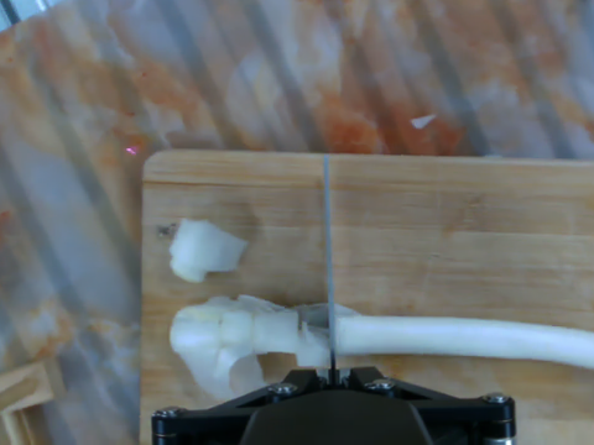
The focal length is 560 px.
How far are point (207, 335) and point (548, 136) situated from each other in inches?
8.26

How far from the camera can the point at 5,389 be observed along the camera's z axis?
11.80 inches

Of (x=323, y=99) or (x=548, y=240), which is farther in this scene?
(x=323, y=99)

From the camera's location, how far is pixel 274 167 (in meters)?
0.29

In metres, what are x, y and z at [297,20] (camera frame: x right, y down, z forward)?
(0.001, -0.110, 0.307)

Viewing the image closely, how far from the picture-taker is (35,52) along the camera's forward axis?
1.052ft

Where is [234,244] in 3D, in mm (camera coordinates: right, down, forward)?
(-32, 11, 294)

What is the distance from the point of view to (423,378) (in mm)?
293

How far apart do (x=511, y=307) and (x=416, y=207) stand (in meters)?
0.07

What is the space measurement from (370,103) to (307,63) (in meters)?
0.04

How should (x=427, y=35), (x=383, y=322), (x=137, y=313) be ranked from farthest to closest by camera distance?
(x=137, y=313) > (x=427, y=35) > (x=383, y=322)

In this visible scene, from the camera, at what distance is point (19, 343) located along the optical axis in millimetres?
330

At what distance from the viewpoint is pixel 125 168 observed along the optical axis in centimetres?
32.0

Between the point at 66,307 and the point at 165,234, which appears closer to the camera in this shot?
the point at 165,234

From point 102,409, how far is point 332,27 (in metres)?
0.25

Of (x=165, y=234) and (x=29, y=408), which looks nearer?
(x=165, y=234)

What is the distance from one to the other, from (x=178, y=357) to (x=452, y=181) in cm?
17.3

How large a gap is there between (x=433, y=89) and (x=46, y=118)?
214 millimetres

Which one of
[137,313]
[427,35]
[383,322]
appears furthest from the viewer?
[137,313]

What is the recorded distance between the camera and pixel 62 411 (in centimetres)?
33.0

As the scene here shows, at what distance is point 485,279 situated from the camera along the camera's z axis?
0.29 m

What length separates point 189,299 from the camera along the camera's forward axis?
30.3cm

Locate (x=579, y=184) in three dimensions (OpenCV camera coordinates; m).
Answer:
(0.146, -0.020, 0.280)
